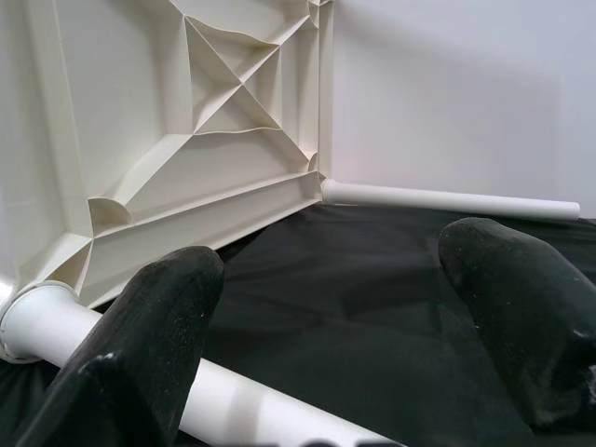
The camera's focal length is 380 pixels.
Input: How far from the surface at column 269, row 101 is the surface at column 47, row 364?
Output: 13.6 inches
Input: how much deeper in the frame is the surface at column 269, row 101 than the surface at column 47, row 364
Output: 8.8 inches
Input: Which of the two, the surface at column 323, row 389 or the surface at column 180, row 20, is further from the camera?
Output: the surface at column 180, row 20
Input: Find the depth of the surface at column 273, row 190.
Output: 19.2 inches
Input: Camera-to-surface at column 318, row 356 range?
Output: 10.4 inches
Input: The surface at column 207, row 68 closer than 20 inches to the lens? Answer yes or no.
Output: yes
